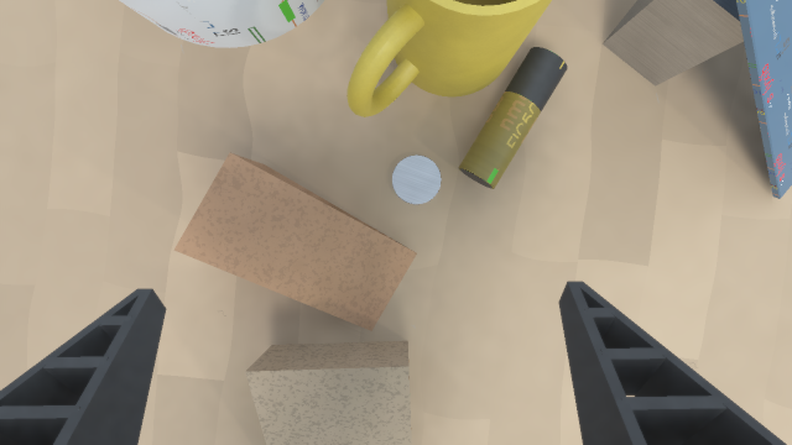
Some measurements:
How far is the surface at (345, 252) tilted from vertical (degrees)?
60°
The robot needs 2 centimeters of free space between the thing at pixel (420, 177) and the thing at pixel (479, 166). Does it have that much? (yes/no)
no
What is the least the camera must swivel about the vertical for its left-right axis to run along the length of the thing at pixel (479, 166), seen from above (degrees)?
59°
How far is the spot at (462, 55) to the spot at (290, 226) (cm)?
11 centimeters
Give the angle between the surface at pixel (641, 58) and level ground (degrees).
90°
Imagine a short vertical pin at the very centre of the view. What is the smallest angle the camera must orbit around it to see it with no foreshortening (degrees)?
89°
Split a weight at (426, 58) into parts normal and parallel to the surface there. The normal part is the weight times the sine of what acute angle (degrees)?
0°
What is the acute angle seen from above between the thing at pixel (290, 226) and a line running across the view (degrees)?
30°
